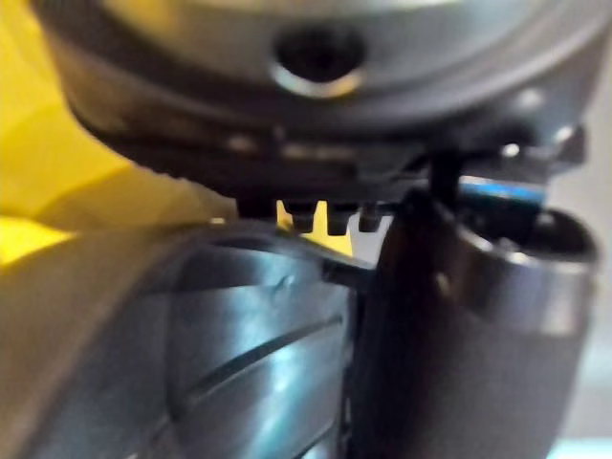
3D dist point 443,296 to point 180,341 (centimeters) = 6.9
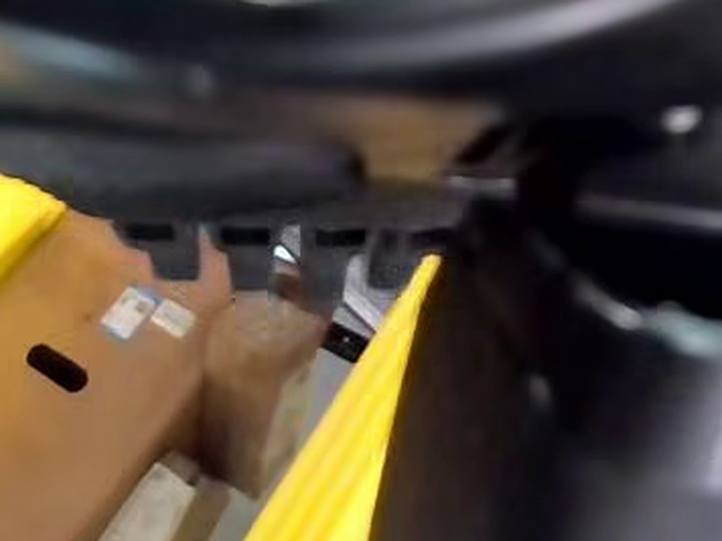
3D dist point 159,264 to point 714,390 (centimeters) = 10.4
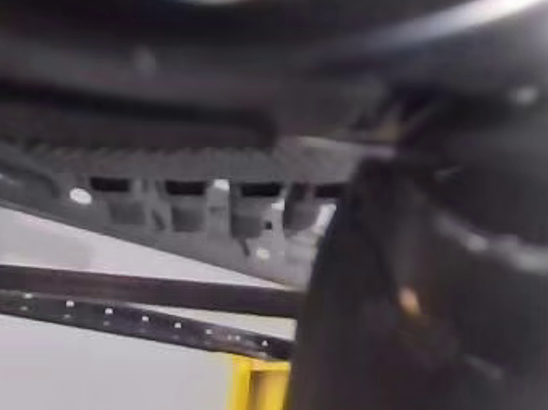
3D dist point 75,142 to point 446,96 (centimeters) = 4.4
